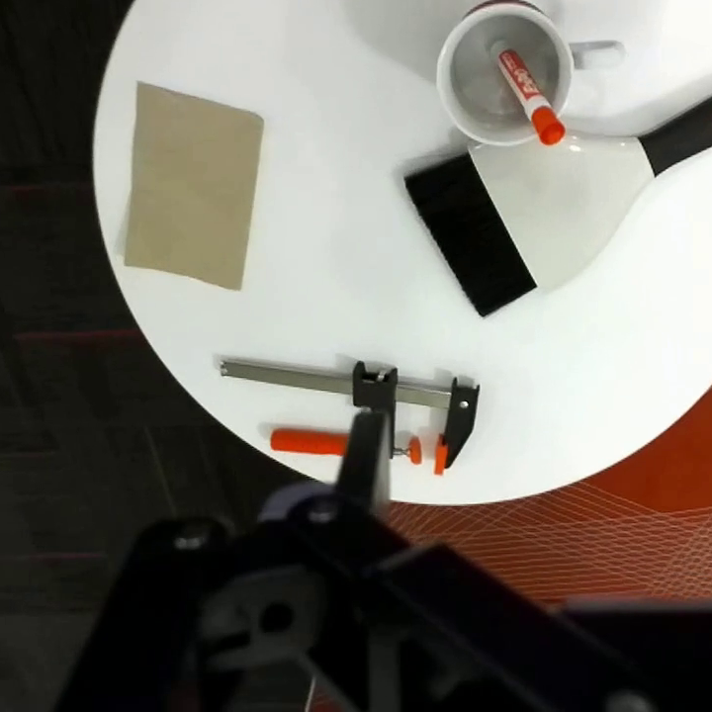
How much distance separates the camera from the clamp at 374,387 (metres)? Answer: 0.696 metres
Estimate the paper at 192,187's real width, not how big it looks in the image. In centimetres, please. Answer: 10.4 centimetres
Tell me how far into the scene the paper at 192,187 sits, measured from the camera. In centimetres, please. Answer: 62.3 centimetres
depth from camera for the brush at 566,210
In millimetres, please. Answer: 605 millimetres
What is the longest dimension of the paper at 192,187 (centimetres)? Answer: 15.6 centimetres
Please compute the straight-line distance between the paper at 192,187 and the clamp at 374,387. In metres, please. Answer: 0.241 metres
